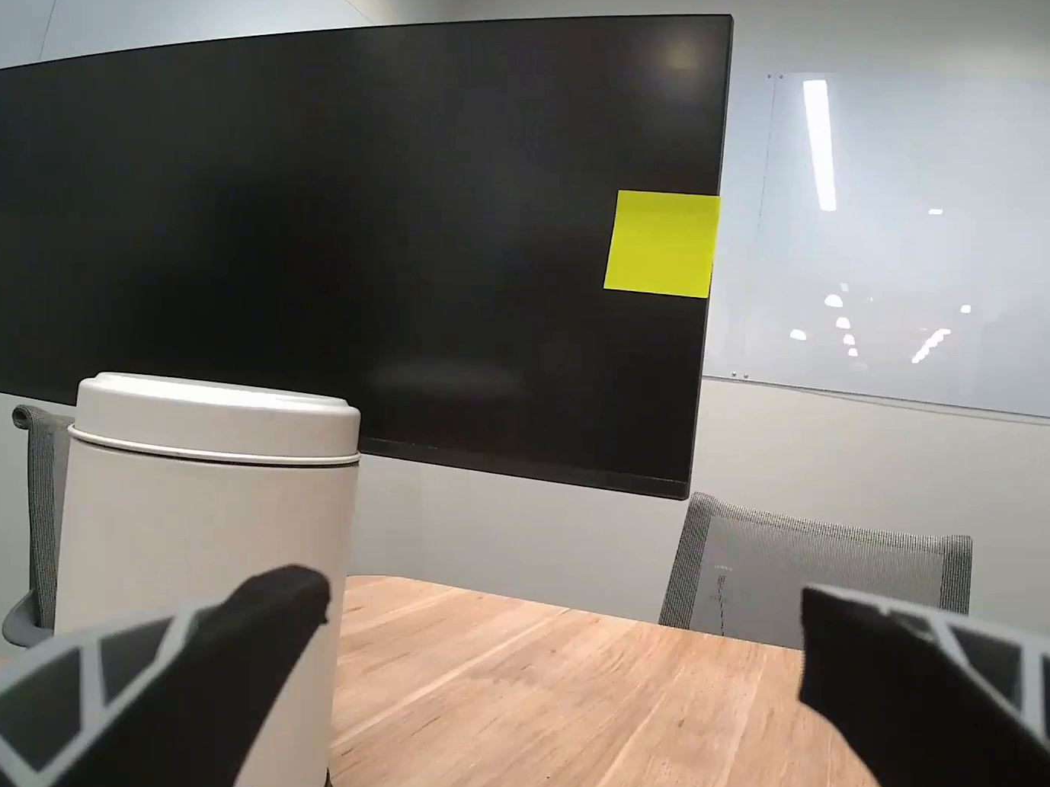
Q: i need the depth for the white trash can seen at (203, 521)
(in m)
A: Approximately 0.372 m.
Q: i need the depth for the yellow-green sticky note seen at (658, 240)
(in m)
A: Approximately 0.537 m.
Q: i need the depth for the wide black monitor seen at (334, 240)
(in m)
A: Approximately 0.614 m.
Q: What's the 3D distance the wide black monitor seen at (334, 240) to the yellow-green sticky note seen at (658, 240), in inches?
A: Approximately 10.7 in.
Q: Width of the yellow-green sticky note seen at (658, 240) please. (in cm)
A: Approximately 7.6 cm.
